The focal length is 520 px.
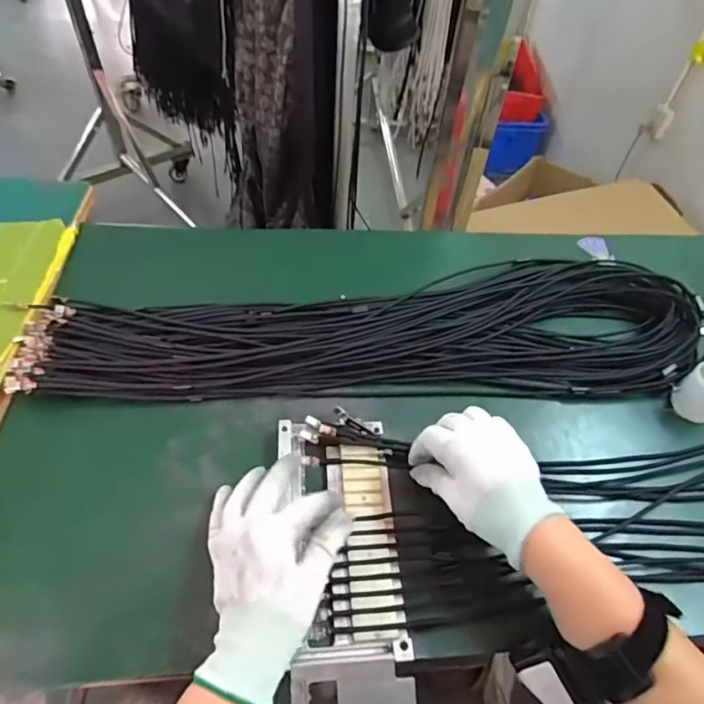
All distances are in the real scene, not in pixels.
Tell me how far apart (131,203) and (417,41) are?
3.294 feet

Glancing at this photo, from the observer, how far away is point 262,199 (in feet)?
3.52

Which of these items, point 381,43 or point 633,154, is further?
point 633,154

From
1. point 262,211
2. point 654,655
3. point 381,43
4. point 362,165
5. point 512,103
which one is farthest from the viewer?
point 362,165

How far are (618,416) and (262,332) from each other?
1.257ft

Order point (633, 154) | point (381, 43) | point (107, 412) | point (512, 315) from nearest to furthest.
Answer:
point (107, 412) → point (512, 315) → point (381, 43) → point (633, 154)

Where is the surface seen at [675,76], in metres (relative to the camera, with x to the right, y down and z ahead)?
(0.874, -0.743, 1.362)

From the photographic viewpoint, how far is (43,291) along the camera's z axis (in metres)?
0.57

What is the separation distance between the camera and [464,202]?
0.72m

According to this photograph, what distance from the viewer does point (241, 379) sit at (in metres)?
0.53

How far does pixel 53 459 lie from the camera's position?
0.47 m

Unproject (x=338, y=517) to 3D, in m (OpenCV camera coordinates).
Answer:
(-0.011, 0.129, 0.407)

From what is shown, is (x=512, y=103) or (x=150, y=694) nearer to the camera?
(x=150, y=694)

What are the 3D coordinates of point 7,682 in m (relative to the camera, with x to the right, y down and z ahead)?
(-0.244, 0.234, 0.375)

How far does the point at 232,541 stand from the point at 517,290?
414mm

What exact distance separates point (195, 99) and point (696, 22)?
1412 mm

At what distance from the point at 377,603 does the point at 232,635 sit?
11.6 cm

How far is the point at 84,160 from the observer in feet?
5.62

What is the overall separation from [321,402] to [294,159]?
2.045 feet

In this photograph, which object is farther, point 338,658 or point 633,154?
point 633,154

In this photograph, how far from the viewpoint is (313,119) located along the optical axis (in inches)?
35.39

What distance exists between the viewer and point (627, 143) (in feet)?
5.14

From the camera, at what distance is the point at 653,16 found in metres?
1.44
